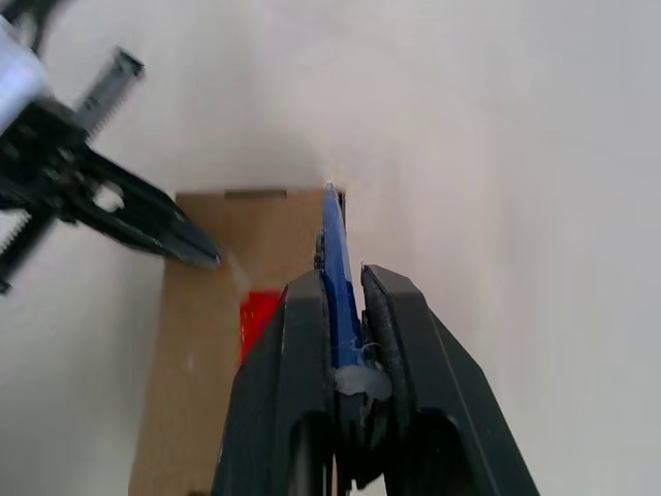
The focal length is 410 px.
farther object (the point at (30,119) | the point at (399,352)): the point at (30,119)
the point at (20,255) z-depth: 18 cm
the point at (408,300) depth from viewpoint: 7 cm
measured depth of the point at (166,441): 18 cm
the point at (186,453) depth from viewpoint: 17 cm
